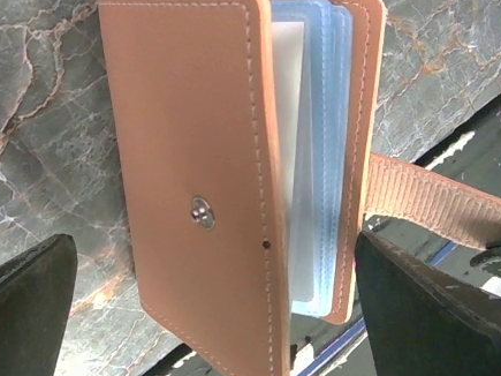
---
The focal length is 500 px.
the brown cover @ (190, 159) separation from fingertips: 1.3 inches.
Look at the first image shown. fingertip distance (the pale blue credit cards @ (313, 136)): 1.8 inches.
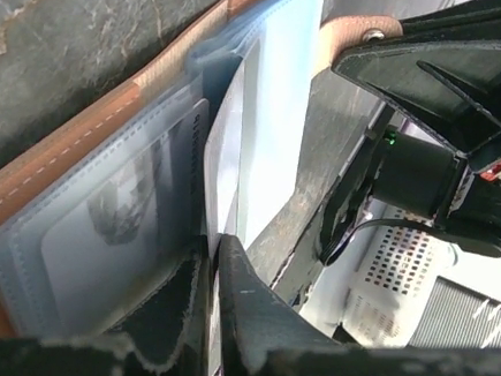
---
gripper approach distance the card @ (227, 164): 0.7 inches.
